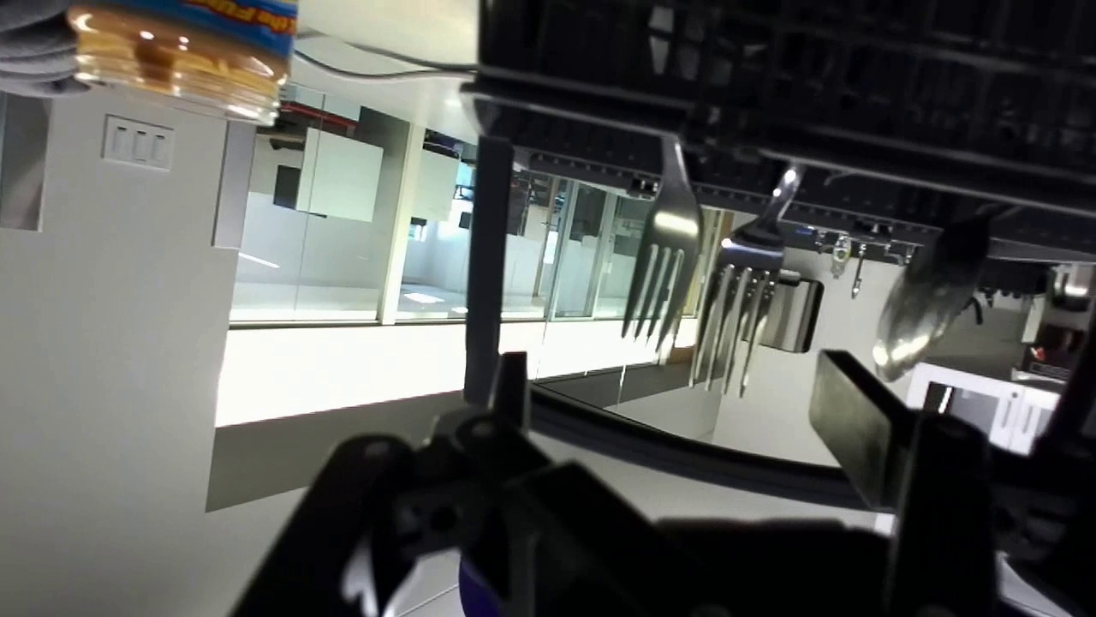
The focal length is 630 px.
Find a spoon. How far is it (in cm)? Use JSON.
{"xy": [933, 283], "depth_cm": 19.6}
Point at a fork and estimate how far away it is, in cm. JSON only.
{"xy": [753, 239], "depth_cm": 22.7}
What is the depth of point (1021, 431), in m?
2.498
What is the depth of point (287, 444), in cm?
280.0
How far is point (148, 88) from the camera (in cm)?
22.9
